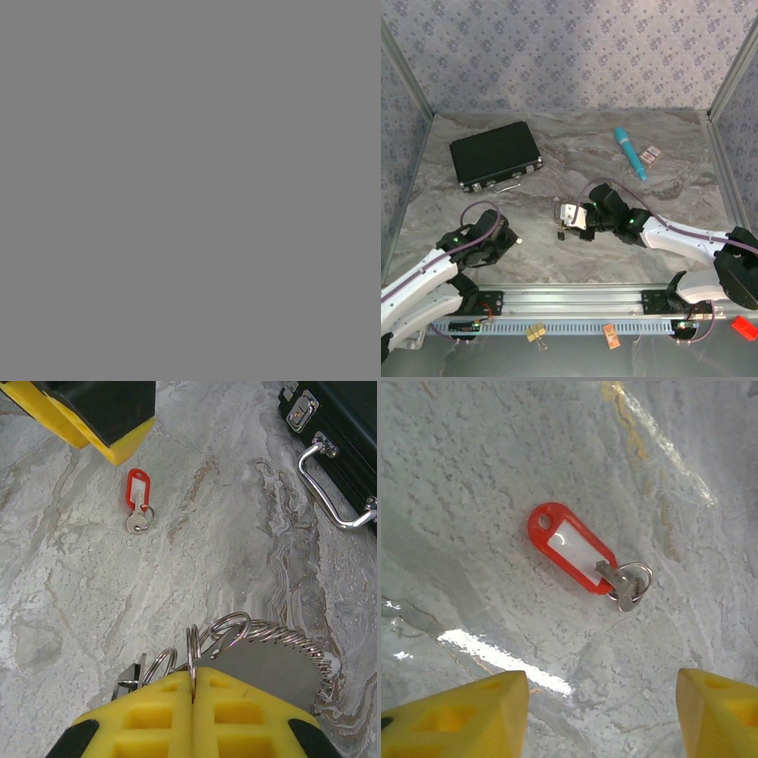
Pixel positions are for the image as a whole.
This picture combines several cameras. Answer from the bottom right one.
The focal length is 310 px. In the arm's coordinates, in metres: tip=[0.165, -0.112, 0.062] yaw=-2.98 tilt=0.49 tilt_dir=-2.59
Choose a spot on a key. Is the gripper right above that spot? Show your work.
Key: at (625, 587)
Where the gripper would land: (549, 621)
Error right in the image ~ 0.036 m
Error up in the image ~ 0.013 m
Image right, in the arm's axes = (cos(yaw), sin(yaw)) = (cos(-2.98), sin(-2.98)) = (-0.987, -0.161)
Image up, in the arm's axes = (-sin(yaw), cos(yaw)) = (0.161, -0.987)
Move = error right * image right + error up * image up = 0.036 * (-0.987, -0.161) + 0.013 * (0.161, -0.987) = (-0.033, -0.019) m
New position = tip + move = (0.165, -0.112) + (-0.033, -0.019) = (0.132, -0.131) m
Length of the move = sqrt((-0.033)**2 + (-0.019)**2) = 0.038 m
Lined up (within 0.02 m)? 0.038 >= 0.02, so no
